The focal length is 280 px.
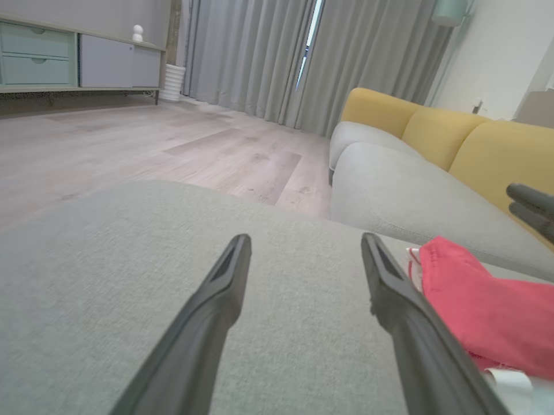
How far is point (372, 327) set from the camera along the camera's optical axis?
0.239 m

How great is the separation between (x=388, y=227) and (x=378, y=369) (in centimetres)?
45.4

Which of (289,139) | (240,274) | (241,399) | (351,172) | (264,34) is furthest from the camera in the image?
(264,34)

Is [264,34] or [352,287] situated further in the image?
[264,34]

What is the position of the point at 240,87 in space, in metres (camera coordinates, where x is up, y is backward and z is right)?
(1.495, -3.621, -0.441)

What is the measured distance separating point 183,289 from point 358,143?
1432 mm

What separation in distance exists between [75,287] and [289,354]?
176mm

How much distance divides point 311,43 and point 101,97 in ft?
7.444

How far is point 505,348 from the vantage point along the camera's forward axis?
200mm

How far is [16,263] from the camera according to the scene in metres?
0.248

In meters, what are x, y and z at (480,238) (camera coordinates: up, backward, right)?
(-0.073, -0.611, 0.475)

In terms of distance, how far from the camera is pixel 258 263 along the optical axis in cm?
29.5

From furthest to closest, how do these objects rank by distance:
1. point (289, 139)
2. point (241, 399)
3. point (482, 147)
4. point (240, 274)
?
point (289, 139), point (482, 147), point (241, 399), point (240, 274)

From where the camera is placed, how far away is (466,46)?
2.510 m

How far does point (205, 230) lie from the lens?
34.0 centimetres

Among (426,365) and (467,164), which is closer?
(426,365)

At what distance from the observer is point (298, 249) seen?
1.105 feet

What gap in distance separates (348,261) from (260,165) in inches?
63.32

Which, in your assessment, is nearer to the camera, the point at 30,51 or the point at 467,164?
the point at 467,164

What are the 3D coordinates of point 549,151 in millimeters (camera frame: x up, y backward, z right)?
(194, -865, 929)

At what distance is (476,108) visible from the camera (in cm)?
201.1

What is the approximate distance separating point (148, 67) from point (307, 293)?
2770 mm

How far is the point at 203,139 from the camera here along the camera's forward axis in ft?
6.967
